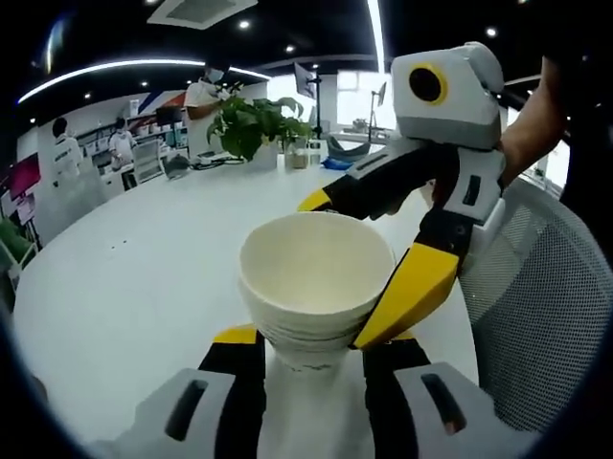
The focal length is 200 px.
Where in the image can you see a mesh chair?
[546, 316]

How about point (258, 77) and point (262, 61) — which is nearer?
point (262, 61)

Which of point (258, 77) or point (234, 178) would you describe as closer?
point (234, 178)

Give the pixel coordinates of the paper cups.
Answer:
[315, 287]

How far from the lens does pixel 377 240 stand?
0.093 m

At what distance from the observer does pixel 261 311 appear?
0.225 feet

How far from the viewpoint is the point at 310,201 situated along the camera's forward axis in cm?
14.0

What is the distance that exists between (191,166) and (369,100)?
513.7 cm

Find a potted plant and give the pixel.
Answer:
(254, 124)

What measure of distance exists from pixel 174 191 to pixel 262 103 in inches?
17.26

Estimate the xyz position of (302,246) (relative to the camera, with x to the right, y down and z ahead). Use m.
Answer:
(-0.004, 0.008, 0.094)

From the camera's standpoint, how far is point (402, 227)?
35.4 cm

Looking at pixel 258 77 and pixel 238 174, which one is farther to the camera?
pixel 258 77

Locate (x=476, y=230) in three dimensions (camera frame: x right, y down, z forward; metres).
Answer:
(0.072, 0.001, 0.066)

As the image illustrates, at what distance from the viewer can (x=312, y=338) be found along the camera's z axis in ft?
0.227

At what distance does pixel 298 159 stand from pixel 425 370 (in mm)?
752

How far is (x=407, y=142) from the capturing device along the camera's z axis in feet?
0.448

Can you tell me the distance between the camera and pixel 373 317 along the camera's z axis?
0.066 meters

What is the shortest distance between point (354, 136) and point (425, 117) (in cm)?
345.3

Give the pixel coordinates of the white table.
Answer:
(134, 277)

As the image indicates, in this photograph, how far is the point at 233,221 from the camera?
0.375m
